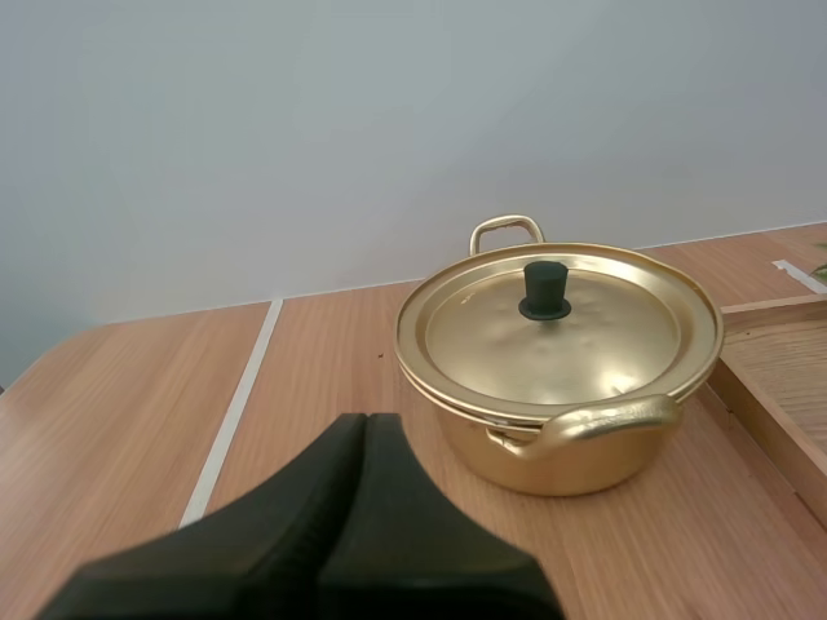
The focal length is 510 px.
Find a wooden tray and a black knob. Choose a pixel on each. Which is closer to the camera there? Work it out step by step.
Wooden tray: pixel (768, 377), depth ≈ 29.9 cm
Black knob: pixel (544, 304), depth ≈ 26.1 cm
Compare the depths: 26.1 < 29.9
Closer to the camera: black knob
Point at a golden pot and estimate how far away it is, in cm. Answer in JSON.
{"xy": [558, 354], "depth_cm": 24.3}
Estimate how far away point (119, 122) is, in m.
0.399
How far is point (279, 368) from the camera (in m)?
0.393
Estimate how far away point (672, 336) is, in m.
0.249
